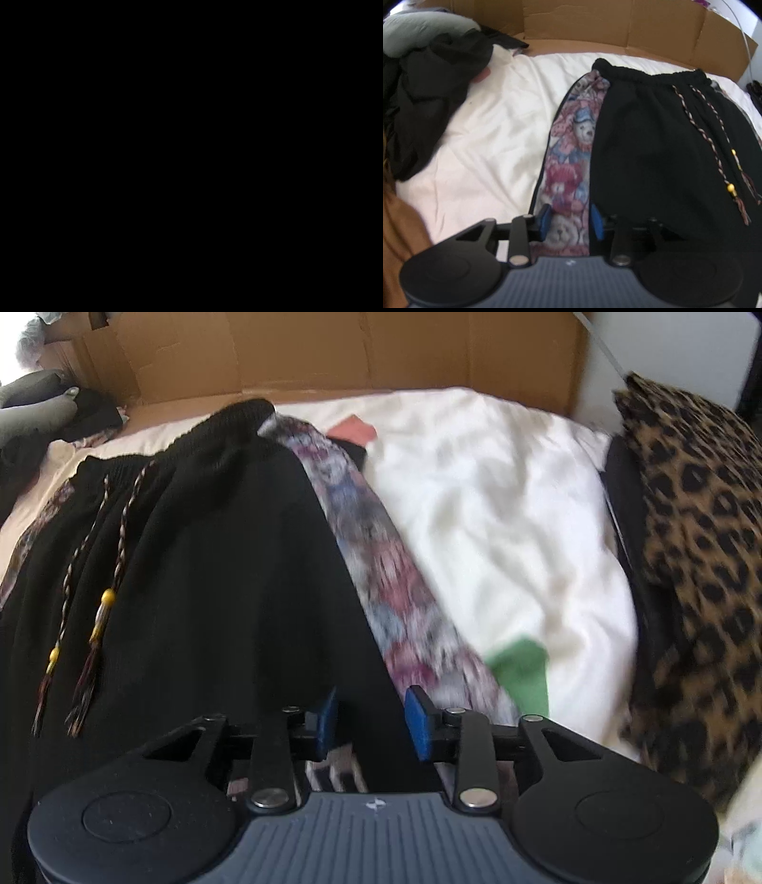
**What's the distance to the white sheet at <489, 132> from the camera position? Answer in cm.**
The estimated depth of the white sheet at <489, 132> from the camera is 21.1 centimetres.

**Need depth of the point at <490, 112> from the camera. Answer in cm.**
The camera is separated from the point at <490, 112> by 22.4 centimetres.

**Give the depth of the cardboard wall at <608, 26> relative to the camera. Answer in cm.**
The camera depth at the cardboard wall at <608, 26> is 35.5 centimetres.

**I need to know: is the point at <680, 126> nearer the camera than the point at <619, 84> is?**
Yes.

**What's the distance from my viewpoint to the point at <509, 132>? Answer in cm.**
The photo places the point at <509, 132> at a depth of 21.3 centimetres.

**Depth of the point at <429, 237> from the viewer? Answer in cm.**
The camera depth at the point at <429, 237> is 14.4 centimetres.

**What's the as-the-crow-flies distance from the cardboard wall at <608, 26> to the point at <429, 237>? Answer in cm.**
The cardboard wall at <608, 26> and the point at <429, 237> sit about 56.5 centimetres from each other.

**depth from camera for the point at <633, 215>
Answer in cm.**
The depth of the point at <633, 215> is 16.1 centimetres.

